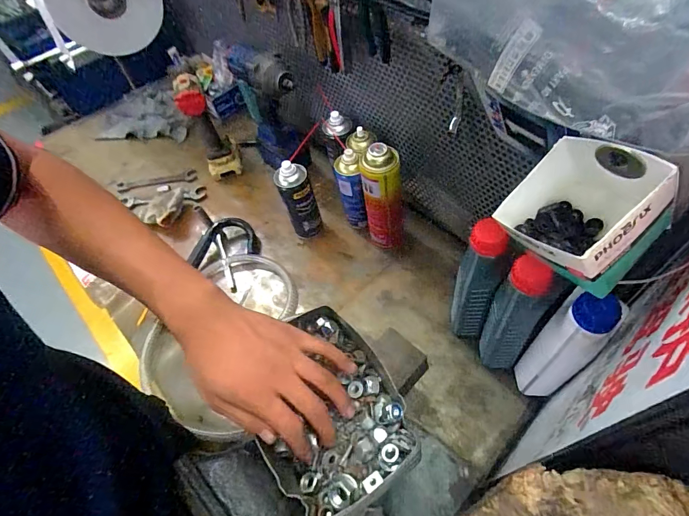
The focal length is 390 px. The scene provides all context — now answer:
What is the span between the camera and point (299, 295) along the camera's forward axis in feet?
2.475

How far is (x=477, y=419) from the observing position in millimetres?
598

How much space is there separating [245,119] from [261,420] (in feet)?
2.911

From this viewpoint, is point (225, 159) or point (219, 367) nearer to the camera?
point (219, 367)

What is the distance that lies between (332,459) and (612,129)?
1.287 feet

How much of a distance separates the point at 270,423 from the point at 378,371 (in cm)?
11.6

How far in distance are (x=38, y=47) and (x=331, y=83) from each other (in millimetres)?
922

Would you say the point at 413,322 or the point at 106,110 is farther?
the point at 106,110

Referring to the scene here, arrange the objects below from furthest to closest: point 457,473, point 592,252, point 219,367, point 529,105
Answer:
1. point 457,473
2. point 219,367
3. point 529,105
4. point 592,252

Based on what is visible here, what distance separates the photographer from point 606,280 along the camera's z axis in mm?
294

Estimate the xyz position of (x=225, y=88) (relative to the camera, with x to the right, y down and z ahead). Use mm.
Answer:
(-319, -462, 1087)

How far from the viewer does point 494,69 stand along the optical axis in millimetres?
307

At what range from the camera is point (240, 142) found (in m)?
1.040

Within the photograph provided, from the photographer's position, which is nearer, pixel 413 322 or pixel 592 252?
pixel 592 252

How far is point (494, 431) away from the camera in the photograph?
0.583 meters

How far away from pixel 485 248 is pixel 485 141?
21.4 centimetres

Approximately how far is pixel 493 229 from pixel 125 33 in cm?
100.0

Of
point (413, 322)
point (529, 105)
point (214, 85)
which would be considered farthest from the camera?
point (214, 85)

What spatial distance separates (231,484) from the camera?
0.405 metres

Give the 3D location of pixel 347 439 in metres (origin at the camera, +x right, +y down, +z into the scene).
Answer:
(0.005, 0.185, 0.395)

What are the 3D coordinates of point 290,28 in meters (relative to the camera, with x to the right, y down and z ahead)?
(-0.098, -0.429, 0.734)

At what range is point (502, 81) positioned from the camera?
1.051ft

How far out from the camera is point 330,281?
772 mm
